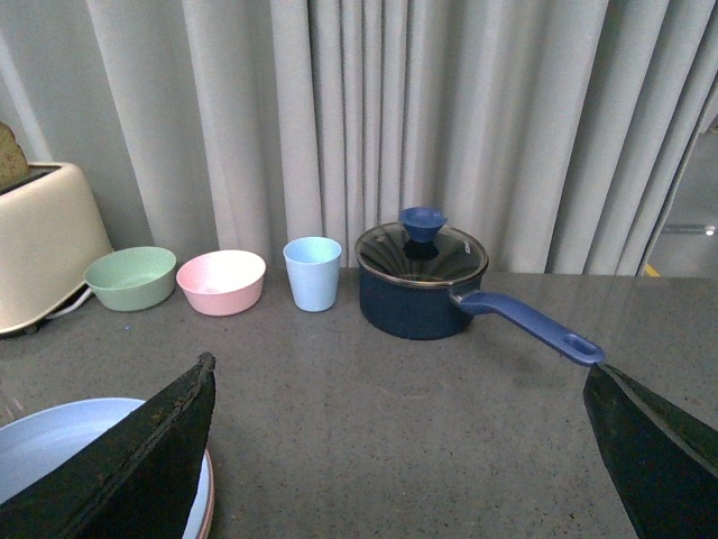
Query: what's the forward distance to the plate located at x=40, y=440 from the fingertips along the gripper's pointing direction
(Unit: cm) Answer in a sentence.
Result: Depth-wise, along the approach, the plate lies in front of the fingers by 18.3 cm.
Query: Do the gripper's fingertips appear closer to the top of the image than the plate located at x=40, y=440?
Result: Yes.
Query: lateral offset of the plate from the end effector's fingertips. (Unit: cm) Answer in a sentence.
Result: The side offset from the fingertips to the plate works out to 28.5 cm to the left.
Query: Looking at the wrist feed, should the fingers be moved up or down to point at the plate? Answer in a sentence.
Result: To be aimed dead at the plate, I should move in my camera view down.
